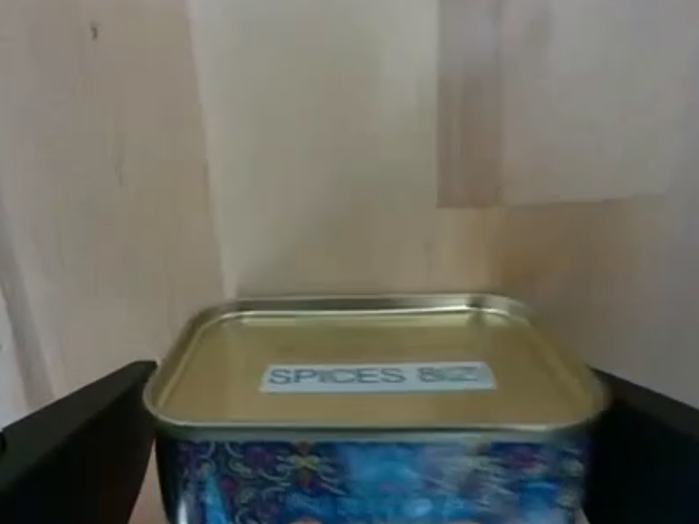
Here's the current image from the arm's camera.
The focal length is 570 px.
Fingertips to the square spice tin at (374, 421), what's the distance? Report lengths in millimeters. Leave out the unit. 28
